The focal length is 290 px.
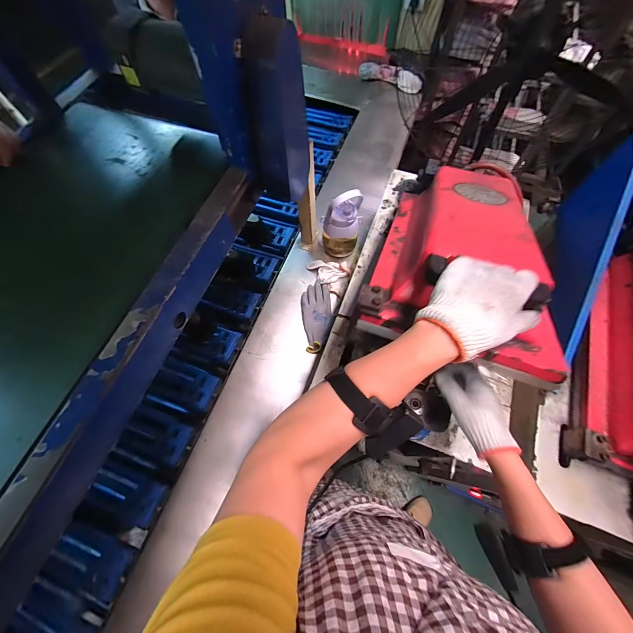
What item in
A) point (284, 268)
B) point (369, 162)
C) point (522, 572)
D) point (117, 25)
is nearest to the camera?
point (522, 572)

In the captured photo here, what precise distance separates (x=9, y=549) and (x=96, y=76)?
90.0 centimetres

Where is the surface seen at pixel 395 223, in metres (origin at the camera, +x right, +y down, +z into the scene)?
(0.178, -0.210, 0.662)

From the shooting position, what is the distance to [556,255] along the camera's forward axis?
789 mm

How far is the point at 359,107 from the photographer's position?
130.8 cm

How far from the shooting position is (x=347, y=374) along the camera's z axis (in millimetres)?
318

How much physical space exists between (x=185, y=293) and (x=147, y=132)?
375 millimetres

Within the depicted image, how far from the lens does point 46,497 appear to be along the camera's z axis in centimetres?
33.8

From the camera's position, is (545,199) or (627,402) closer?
(627,402)

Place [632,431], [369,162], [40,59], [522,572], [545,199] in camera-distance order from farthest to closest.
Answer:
[545,199] > [369,162] > [40,59] > [632,431] > [522,572]

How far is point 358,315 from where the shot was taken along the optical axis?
1.445 ft

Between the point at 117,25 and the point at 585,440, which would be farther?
the point at 585,440

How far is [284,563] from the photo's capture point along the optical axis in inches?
8.31

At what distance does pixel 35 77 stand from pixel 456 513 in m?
1.80

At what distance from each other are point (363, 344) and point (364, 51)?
170.3 centimetres

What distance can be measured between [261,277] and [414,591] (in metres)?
0.83

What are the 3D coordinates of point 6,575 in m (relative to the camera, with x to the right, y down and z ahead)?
(-0.335, 0.281, 0.316)

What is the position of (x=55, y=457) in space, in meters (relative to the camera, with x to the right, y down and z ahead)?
(-0.306, 0.165, 0.343)

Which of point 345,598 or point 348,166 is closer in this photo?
point 345,598

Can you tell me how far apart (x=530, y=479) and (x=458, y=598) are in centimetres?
22.4

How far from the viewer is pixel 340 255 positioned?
956mm

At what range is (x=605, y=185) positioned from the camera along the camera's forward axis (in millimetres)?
665

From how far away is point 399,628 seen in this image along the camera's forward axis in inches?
8.30
